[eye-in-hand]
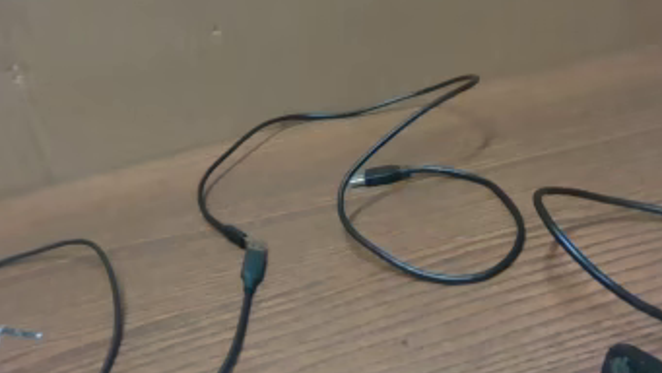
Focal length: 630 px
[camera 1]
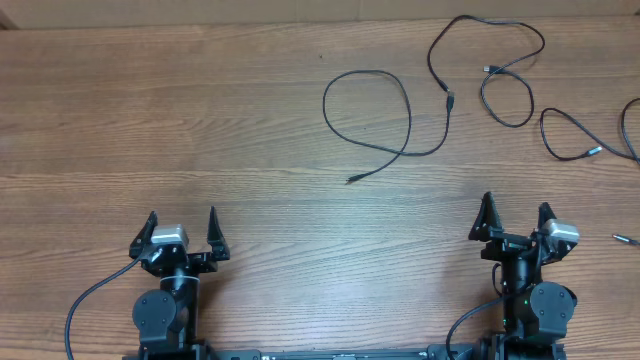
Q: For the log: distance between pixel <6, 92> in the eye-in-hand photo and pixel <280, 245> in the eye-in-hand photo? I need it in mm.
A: 323 mm
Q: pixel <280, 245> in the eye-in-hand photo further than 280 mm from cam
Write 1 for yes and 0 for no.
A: 1
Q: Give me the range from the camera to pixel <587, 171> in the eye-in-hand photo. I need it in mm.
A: 473 mm
